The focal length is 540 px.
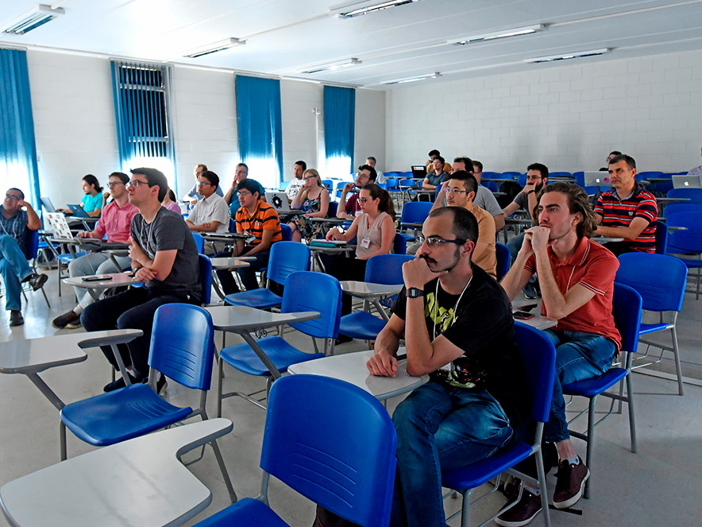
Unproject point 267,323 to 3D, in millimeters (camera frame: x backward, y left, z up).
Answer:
(-2328, 363, -258)

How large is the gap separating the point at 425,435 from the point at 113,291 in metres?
3.14

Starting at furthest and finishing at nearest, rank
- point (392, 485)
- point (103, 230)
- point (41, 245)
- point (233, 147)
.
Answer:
point (233, 147) > point (41, 245) > point (103, 230) > point (392, 485)

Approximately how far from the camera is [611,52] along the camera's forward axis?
9428mm

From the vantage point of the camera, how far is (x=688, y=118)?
9532 mm

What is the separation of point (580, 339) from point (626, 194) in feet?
7.42

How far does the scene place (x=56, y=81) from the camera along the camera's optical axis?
28.1ft

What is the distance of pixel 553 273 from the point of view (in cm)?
240

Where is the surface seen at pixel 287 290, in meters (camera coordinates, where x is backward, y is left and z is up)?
(-2.86, 0.34, -0.14)

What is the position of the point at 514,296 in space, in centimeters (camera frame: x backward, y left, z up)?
(-251, -76, -16)

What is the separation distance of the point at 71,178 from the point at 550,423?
8.93 m

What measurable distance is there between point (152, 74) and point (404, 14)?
5144 millimetres

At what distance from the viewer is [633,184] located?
13.3 feet

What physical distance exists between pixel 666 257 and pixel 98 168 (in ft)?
28.8

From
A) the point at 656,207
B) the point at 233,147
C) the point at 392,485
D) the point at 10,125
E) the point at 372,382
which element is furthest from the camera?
the point at 233,147

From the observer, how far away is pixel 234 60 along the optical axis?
976 cm

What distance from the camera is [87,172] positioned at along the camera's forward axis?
9.03 metres

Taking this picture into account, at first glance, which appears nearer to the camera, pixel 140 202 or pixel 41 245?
pixel 140 202

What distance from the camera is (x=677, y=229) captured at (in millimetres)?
4618

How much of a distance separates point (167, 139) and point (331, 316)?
27.8 ft

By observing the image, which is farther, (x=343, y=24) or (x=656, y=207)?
(x=343, y=24)

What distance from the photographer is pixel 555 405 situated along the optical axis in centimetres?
198

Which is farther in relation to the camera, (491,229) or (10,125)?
(10,125)
